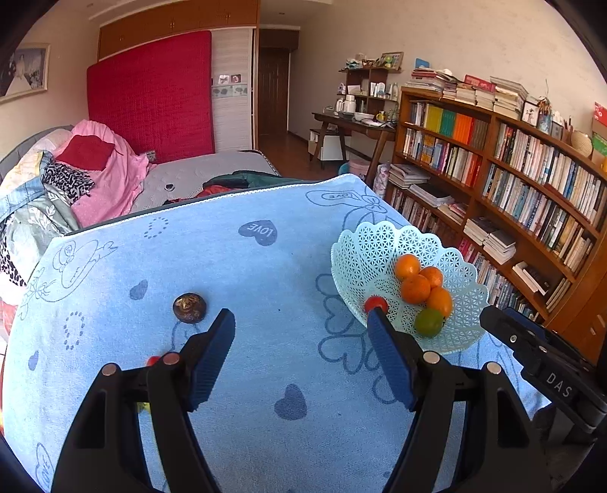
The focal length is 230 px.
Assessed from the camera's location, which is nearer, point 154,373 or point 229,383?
point 154,373

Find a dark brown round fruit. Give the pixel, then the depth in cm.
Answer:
[190, 307], 24.2 cm

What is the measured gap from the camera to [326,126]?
8.143 feet

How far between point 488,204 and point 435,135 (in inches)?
24.21

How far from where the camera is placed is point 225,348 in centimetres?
9.7

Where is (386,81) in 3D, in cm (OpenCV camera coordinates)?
(84.3, -167.3, 175.4)

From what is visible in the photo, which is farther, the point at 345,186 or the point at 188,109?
the point at 188,109

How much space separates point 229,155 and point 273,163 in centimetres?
111.8

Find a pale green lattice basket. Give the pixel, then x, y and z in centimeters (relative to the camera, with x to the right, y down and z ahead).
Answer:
(364, 254), at (8.9, 0.6, 32.0)

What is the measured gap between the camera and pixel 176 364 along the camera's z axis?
67 mm

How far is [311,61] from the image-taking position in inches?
124.05

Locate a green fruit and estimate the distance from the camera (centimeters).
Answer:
(429, 322), 22.4 centimeters

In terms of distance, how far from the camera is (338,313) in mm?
272

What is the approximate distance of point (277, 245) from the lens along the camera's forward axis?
363 millimetres

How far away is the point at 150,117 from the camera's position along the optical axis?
2076 millimetres

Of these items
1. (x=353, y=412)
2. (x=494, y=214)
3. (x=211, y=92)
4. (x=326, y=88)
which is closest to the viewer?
(x=353, y=412)

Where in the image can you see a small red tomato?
[153, 360]

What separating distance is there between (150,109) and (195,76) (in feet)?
2.231

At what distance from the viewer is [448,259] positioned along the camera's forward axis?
301 millimetres

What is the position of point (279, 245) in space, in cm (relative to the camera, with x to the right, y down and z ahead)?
(-3.3, -0.8, 36.3)

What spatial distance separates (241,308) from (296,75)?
5237mm
